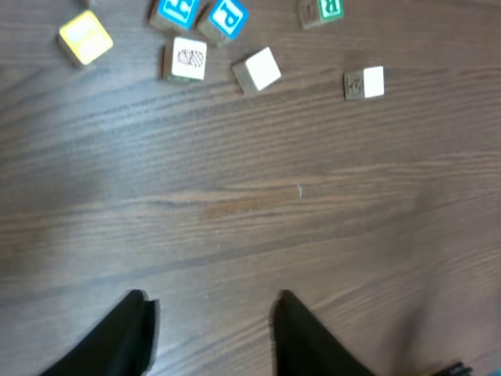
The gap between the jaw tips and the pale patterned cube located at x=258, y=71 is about 27 centimeters.
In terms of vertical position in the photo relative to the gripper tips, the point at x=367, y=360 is further down.
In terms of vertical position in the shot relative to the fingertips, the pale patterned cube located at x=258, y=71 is further up.
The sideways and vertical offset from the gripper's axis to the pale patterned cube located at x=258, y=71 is 5 centimeters to the right and 3 centimeters up.
